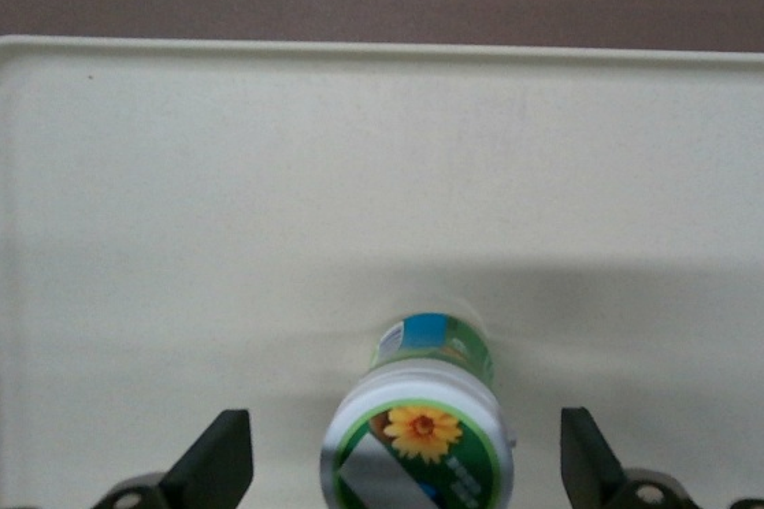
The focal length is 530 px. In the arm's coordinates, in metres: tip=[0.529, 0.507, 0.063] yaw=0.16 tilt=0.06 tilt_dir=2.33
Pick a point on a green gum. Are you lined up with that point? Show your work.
Green gum: pixel (421, 459)
Spot straight below the gripper: (408, 413)
Error right in the picture ≈ 0.005 m
Error up in the picture ≈ -0.004 m
Picture right, in the arm's axes = (cos(yaw), sin(yaw)) = (cos(0.16), sin(0.16)) = (0.987, 0.159)
Picture up, in the arm's axes = (-sin(yaw), cos(yaw)) = (-0.159, 0.987)
Move = error right · picture right + error up · picture up = 0.005 · (0.987, 0.159) + (-0.004) · (-0.159, 0.987) = (0.006, -0.003) m
Target = tip + move = (0.529, 0.507) + (0.006, -0.003) = (0.535, 0.504) m
Length of the move = √(0.006² + (-0.003)²) = 0.007 m
Lined up (within 0.02 m)? 0.007 < 0.02, so yes
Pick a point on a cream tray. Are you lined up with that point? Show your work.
Cream tray: pixel (271, 177)
Spot straight below the gripper: (408, 413)
Error right in the picture ≈ -0.064 m
Error up in the picture ≈ 0.072 m
Picture right, in the arm's axes = (cos(yaw), sin(yaw)) = (cos(0.16), sin(0.16)) = (0.987, 0.159)
Picture up, in the arm's axes = (-sin(yaw), cos(yaw)) = (-0.159, 0.987)
Move = error right · picture right + error up · picture up = -0.064 · (0.987, 0.159) + 0.072 · (-0.159, 0.987) = (-0.075, 0.061) m
Target = tip + move = (0.529, 0.507) + (-0.075, 0.061) = (0.454, 0.568) m
Length of the move = √((-0.075)² + 0.061²) = 0.097 m
Lined up (within 0.02 m)? 0.097 ≥ 0.02, so no
